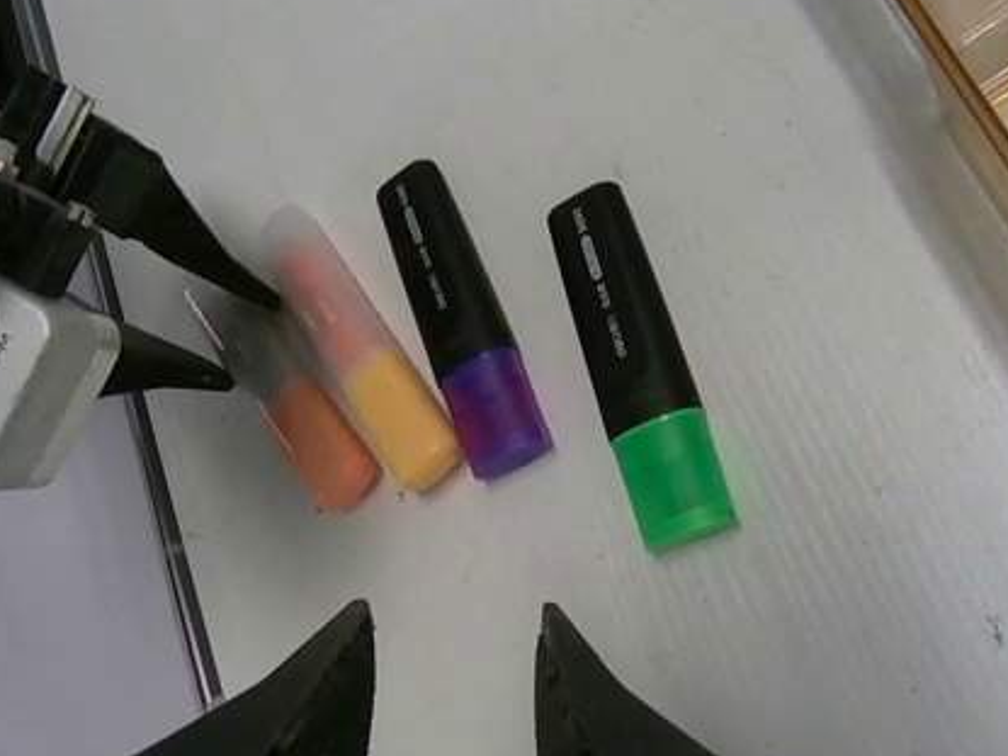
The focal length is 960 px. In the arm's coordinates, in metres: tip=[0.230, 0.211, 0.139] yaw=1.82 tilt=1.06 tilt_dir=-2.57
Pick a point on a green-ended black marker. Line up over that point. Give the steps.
Green-ended black marker: at (644, 387)
Going straight down, the gripper lands at: (704, 619)
Offset right in the image ≈ -0.010 m
Offset up in the image ≈ 0.061 m
Image right, in the arm's axes = (cos(yaw), sin(yaw)) = (cos(1.82), sin(1.82)) = (-0.247, 0.969)
Image up, in the arm's axes = (-sin(yaw), cos(yaw)) = (-0.969, -0.247)
Move = offset right × image right + offset up × image up = -0.010 × (-0.247, 0.969) + 0.061 × (-0.969, -0.247) = (-0.057, -0.025) m
Goal = tip + move = (0.230, 0.211) + (-0.057, -0.025) = (0.173, 0.186) m
Distance to move = √((-0.057)² + (-0.025)²) = 0.062 m
Lined up already (within 0.02 m)? 0.062 ≥ 0.02, so no
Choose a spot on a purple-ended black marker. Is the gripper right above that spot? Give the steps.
Purple-ended black marker: at (472, 324)
Going straight down, the gripper lands at: (704, 619)
Offset right in the image ≈ -0.065 m
Offset up in the image ≈ 0.087 m
Image right, in the arm's axes = (cos(yaw), sin(yaw)) = (cos(1.82), sin(1.82)) = (-0.247, 0.969)
Image up, in the arm's axes = (-sin(yaw), cos(yaw)) = (-0.969, -0.247)
Move = offset right × image right + offset up × image up = -0.065 × (-0.247, 0.969) + 0.087 × (-0.969, -0.247) = (-0.068, -0.084) m
Goal = tip + move = (0.230, 0.211) + (-0.068, -0.084) = (0.162, 0.127) m
Distance to move = √((-0.068)² + (-0.084)²) = 0.108 m
Lined up (within 0.02 m)? 0.108 ≥ 0.02, so no
